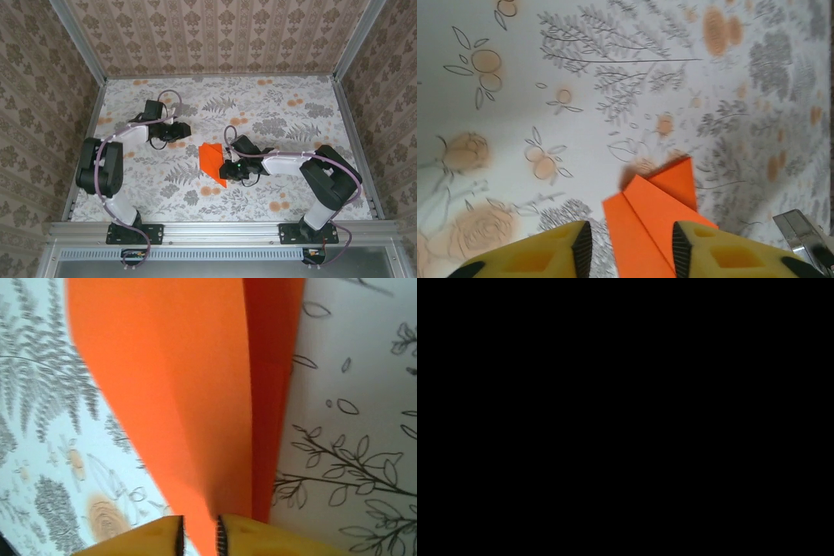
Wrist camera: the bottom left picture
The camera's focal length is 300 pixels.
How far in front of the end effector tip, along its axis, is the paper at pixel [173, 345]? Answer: 25 millimetres
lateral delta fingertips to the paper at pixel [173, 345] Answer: 9 millimetres to the left
